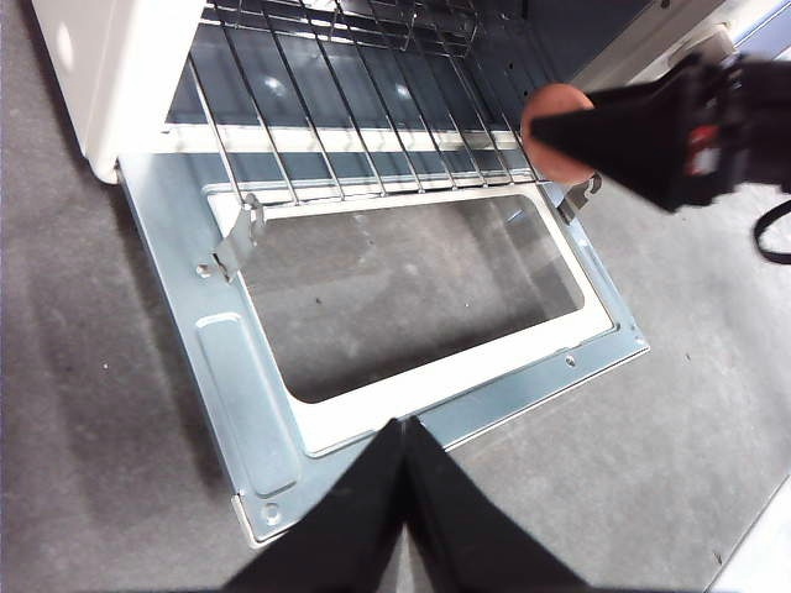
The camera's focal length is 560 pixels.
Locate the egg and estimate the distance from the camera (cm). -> (x=555, y=101), 31.0 cm
